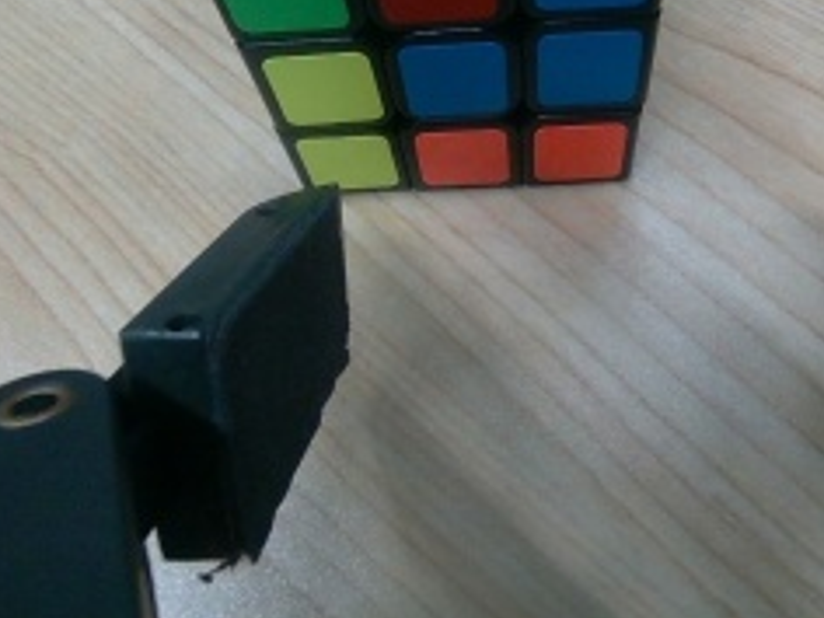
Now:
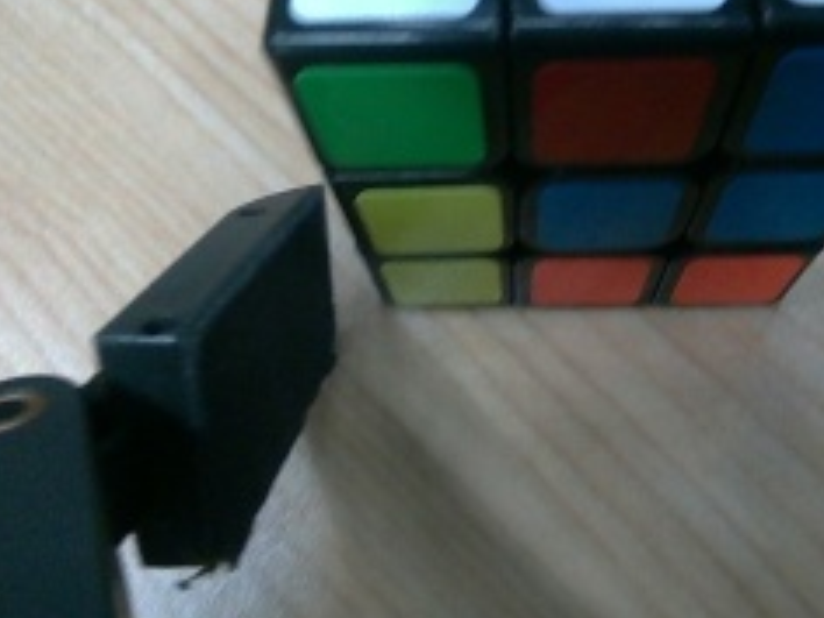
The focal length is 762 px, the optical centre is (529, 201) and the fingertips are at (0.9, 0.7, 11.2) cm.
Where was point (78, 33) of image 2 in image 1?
[64, 8]
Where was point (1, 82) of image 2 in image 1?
[1, 46]
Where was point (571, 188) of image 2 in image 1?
[420, 50]
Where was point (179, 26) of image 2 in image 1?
out of view
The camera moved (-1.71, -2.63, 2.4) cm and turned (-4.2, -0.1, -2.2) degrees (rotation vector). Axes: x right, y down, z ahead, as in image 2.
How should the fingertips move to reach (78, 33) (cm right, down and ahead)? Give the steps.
Same point in image 1: (64, 8)
Lens distortion: small
Corrected for the turn = (64, 8) rotated by (4.2, 0.1, 2.2) degrees = (64, -71)
Parallax in y = -71 - 33 = -104 px
Pixels from centre = -71 - 201 = -272 px
Depth = (focal length * move down - pixels from centre * move ahead) / parallax = (762 * (-2.63) - (-272) * 2.4) / (-104) = (-2004.06 - (-652.8)) / (-104) = -1351.26 / (-104) = 13.0 cm
Right of the camera = (x - centre x) * depth / focal length = (78 - 529) * 13.0 / 762 = -7.7 cm
Down from the camera = (y - centre y) * depth / focal length = (33 - 201) * 13.0 / 762 = -2.9 cm
Offset = (right, down, depth) - fingertips = (-7.7, -2.9, 13.0) - (0.9, 0.7, 11.2) = (-8.6, -3.6, 1.8) cm
Between the fingers? no
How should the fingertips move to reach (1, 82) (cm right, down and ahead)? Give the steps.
Same point in image 1: (1, 46)
Lens distortion: small
Corrected for the turn = (1, 46) rotated by (4.2, 0.1, 2.2) degrees = (1, -34)
Parallax in y = -34 - 82 = -116 px
Pixels from centre = -34 - 201 = -235 px
Depth = (focal length * move down - pixels from centre * move ahead) / parallax = (762 * (-2.63) - (-235) * 2.4) / (-116) = (-2004.06 - (-564)) / (-116) = -1440.06 / (-116) = 12.4 cm
Right of the camera = (x - centre x) * depth / focal length = (1 - 529) * 12.4 / 762 = -8.6 cm
Down from the camera = (y - centre y) * depth / focal length = (82 - 201) * 12.4 / 762 = -1.9 cm
Offset = (right, down, depth) - fingertips = (-8.6, -1.9, 12.4) - (0.9, 0.7, 11.2) = (-9.5, -2.6, 1.2) cm
Between the fingers? no
